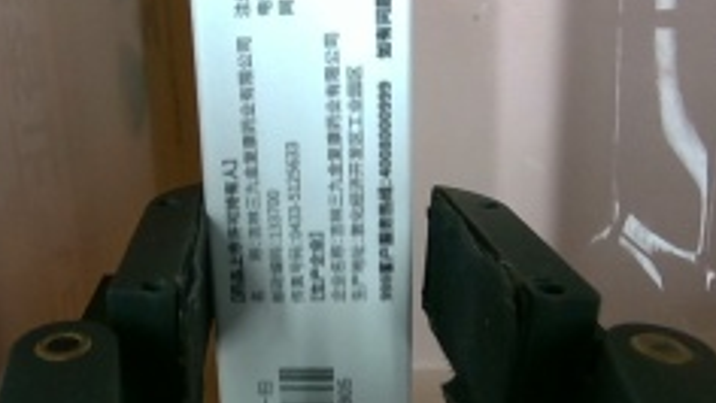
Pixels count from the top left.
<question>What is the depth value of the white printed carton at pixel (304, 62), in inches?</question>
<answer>3 inches</answer>
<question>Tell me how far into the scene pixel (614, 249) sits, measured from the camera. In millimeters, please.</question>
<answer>192 millimeters</answer>
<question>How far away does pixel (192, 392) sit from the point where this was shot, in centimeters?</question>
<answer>7 centimeters</answer>
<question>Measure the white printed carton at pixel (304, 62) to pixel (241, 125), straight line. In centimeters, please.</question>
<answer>1 centimeter</answer>
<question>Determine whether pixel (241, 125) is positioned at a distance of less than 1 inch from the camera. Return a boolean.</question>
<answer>False</answer>
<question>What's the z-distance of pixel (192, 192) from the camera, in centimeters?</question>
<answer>9 centimeters</answer>
